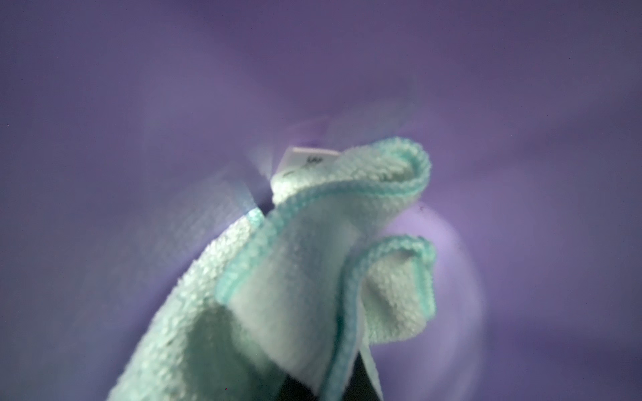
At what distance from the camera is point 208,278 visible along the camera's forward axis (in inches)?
3.36

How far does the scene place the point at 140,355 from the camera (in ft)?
0.240

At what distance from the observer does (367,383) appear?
0.200ft

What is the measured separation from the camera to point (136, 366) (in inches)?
2.83

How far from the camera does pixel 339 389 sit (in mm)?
60

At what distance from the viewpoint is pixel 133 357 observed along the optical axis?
0.240 feet

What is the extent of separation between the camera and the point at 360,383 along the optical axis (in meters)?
0.061

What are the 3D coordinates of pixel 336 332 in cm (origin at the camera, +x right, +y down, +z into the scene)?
(0.5, 4.2, 7.4)

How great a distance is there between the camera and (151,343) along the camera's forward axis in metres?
0.075

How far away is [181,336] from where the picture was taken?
77mm
